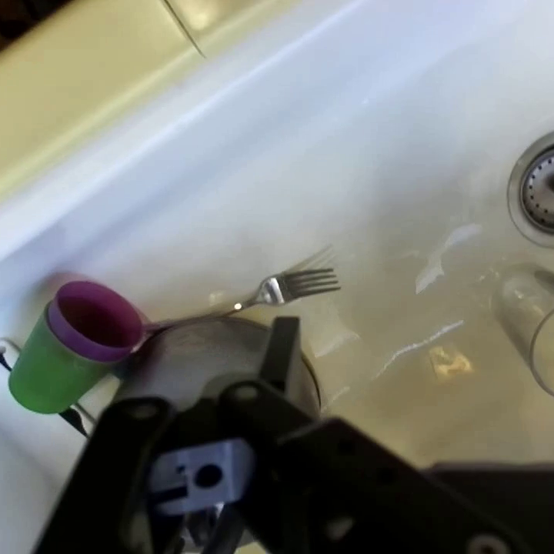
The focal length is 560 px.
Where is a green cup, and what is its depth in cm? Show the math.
Position in the image: (53, 375)
Endpoints: (22, 346), (83, 394)
Apparent size = √((83 − 22)² + (394 − 346)²) = 78 px
Physical size ≈ 6.2 cm
Distance = focal length × physical size ÷ apparent size = 560 × 6.2 ÷ 78 = 44.5 cm
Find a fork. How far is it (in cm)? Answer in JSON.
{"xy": [289, 285], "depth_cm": 51.8}
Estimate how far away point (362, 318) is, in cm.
54.1
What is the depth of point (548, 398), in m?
0.580
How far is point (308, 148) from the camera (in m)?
0.483
